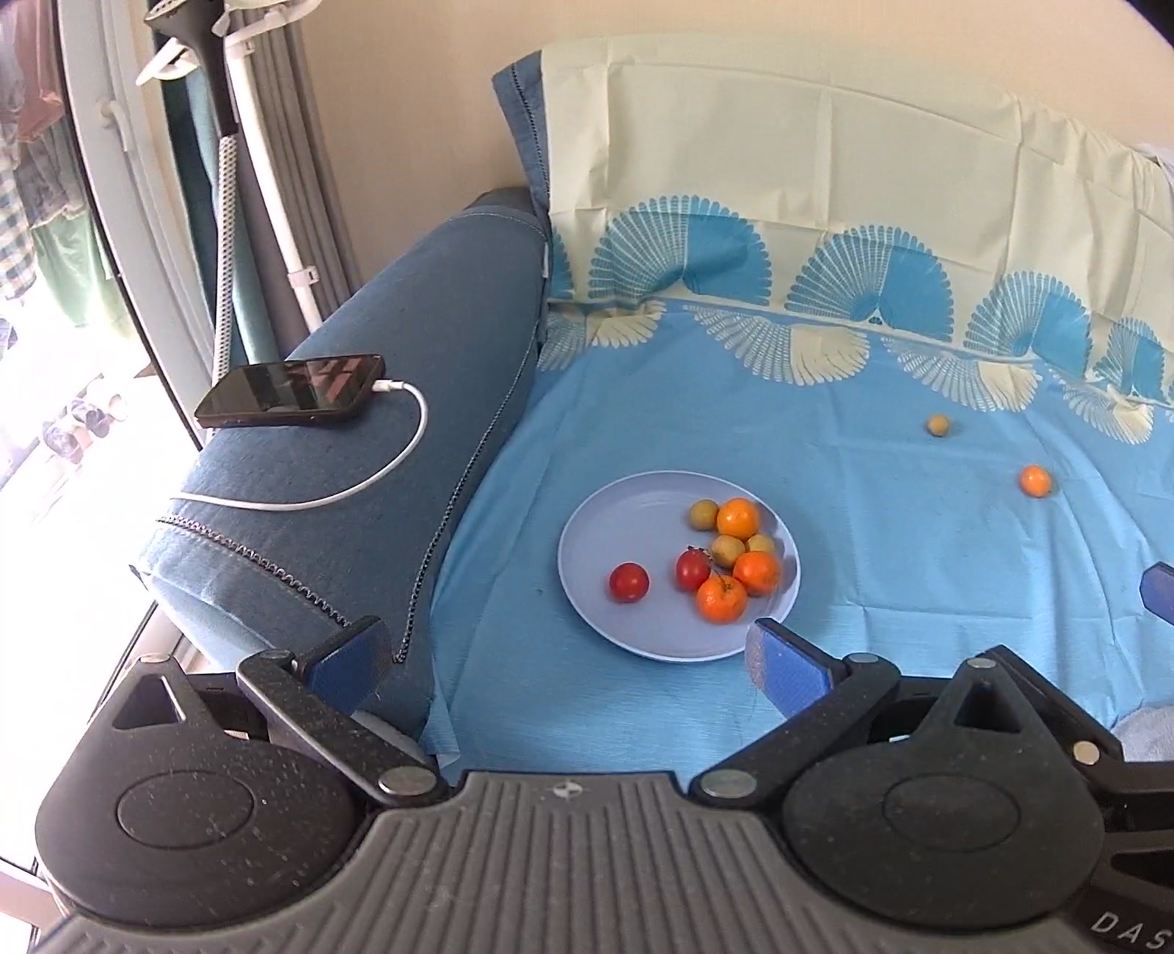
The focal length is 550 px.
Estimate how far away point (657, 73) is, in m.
0.564
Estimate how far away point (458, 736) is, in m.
0.354
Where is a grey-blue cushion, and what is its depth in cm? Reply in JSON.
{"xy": [454, 316], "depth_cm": 51.6}
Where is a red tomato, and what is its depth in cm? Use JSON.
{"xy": [629, 577], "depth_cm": 41.4}
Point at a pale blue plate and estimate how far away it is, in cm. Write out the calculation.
Position in the image: (633, 518)
Endpoints: (558, 566), (799, 566)
Size in the image = 799 - 558 = 241 px
Actual size ~ 19.7 cm
Depth = focal length * actual size / size in the image = 550 * 19.7 / 241 = 45.0 cm
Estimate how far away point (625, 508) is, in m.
0.485
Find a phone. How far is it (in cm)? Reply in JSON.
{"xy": [315, 389], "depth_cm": 37.4}
